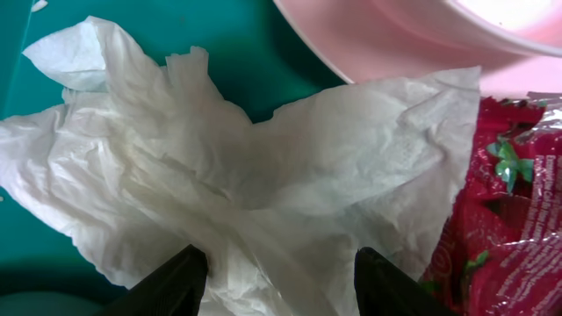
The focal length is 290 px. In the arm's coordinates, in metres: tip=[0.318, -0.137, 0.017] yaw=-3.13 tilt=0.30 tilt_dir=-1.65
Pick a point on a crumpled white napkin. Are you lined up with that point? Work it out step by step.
Crumpled white napkin: pixel (263, 175)
Going straight down, the gripper lands at: (279, 259)
Gap right in the picture ≈ -0.005 m
Gap up in the picture ≈ 0.028 m
Picture right, in the arm's axes = (cos(yaw), sin(yaw)) = (cos(-3.13), sin(-3.13)) = (-1.000, -0.012)
Picture up, in the arm's axes = (-sin(yaw), cos(yaw)) = (0.012, -1.000)
Move = gap right · picture right + gap up · picture up = -0.005 · (-1.000, -0.012) + 0.028 · (0.012, -1.000) = (0.005, -0.028) m
Goal = tip + move = (0.318, -0.137) + (0.005, -0.028) = (0.323, -0.165) m
Distance to move = √(0.005² + (-0.028)²) = 0.028 m
Lined up (within 0.02 m)? 0.028 ≥ 0.02, so no
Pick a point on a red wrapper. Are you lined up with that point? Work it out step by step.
Red wrapper: pixel (509, 219)
Going straight down, the gripper lands at: (279, 259)
Gap right in the picture ≈ 0.057 m
Gap up in the picture ≈ 0.022 m
Picture right, in the arm's axes = (cos(yaw), sin(yaw)) = (cos(-3.13), sin(-3.13)) = (-1.000, -0.012)
Picture up, in the arm's axes = (-sin(yaw), cos(yaw)) = (0.012, -1.000)
Move = gap right · picture right + gap up · picture up = 0.057 · (-1.000, -0.012) + 0.022 · (0.012, -1.000) = (-0.057, -0.023) m
Goal = tip + move = (0.318, -0.137) + (-0.057, -0.023) = (0.261, -0.160) m
Distance to move = √((-0.057)² + (-0.023)²) = 0.061 m
Lined up (within 0.02 m)? 0.061 ≥ 0.02, so no
